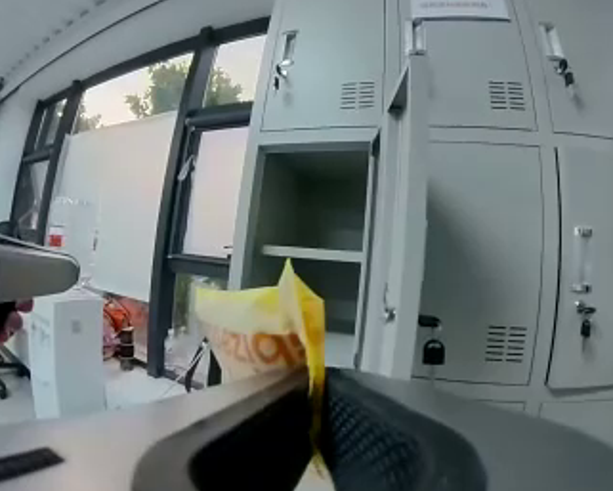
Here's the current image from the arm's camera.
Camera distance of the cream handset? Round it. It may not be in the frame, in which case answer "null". null
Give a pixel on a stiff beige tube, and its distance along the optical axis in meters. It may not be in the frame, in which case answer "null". null
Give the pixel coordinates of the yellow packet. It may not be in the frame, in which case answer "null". x=258, y=325
